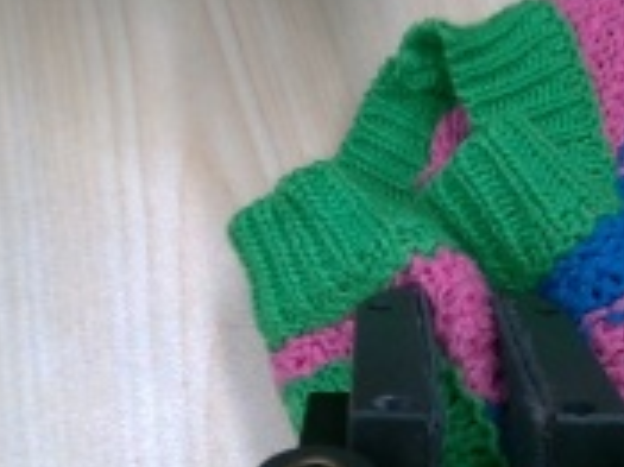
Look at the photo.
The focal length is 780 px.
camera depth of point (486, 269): 0.116 m.
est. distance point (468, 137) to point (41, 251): 0.094 m.
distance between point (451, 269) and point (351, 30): 0.092 m.
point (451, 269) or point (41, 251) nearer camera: Point (451, 269).
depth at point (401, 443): 0.071 m.
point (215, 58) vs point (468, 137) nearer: Point (468, 137).
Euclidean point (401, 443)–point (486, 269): 0.051 m.
